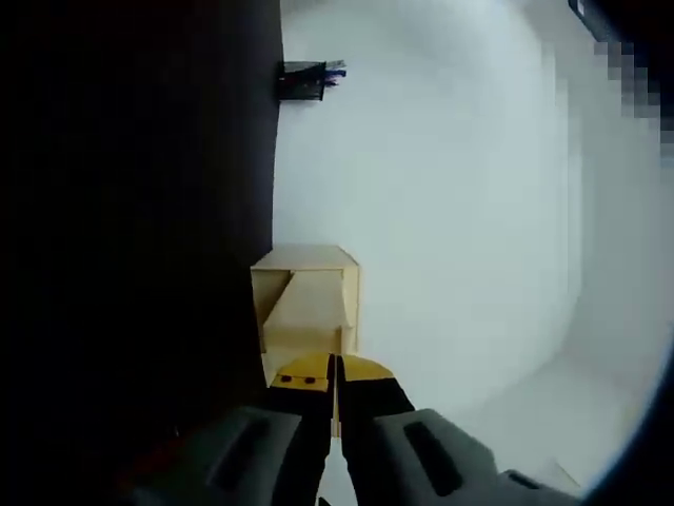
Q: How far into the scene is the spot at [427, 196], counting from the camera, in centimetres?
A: around 51.2 centimetres
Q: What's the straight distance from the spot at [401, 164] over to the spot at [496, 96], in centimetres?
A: around 53.9 centimetres
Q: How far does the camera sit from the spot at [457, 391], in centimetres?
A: around 65.8 centimetres
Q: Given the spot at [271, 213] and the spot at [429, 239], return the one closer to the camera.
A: the spot at [271, 213]
